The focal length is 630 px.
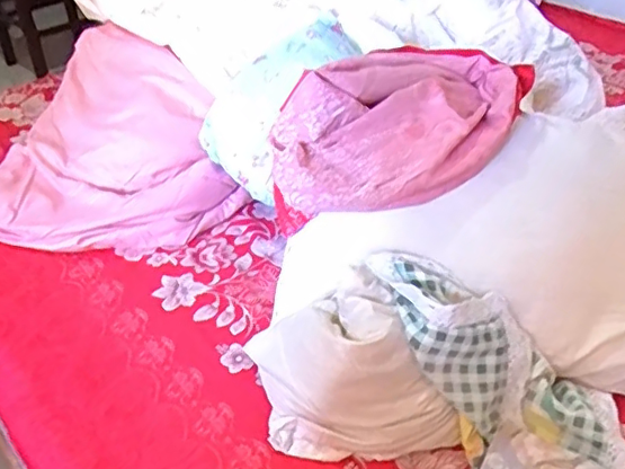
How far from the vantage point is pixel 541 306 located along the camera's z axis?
0.808 m

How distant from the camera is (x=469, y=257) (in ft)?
2.700

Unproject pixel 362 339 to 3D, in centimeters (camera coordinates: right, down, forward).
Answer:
(5.7, 12.2, 73.3)

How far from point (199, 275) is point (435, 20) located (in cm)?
65.9

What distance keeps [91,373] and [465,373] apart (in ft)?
1.598

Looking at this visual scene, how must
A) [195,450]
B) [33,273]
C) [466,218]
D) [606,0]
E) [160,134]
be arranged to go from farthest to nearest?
[606,0]
[160,134]
[33,273]
[466,218]
[195,450]

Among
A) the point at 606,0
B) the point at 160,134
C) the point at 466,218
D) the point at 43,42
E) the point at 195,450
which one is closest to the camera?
the point at 195,450

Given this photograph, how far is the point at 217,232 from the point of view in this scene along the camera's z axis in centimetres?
107.5

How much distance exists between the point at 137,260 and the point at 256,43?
452 millimetres

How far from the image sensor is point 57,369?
849mm

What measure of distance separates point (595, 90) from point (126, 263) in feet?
2.968

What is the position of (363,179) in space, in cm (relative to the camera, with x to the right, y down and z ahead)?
(6.4, -6.9, 80.6)

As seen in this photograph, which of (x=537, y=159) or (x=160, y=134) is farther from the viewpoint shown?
(x=160, y=134)

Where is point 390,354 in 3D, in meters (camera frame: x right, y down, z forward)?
(0.089, 0.138, 0.730)

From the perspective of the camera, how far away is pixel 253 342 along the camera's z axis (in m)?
0.856

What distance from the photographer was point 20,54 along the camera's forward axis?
8.593 feet

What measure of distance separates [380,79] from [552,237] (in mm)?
303

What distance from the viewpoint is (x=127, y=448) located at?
75.7 centimetres

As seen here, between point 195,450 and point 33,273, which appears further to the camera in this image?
point 33,273

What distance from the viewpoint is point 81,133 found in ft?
3.606

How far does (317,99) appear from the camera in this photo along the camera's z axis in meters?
0.783

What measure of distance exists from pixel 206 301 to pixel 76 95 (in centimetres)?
52.1

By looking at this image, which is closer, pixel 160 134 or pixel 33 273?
pixel 33 273
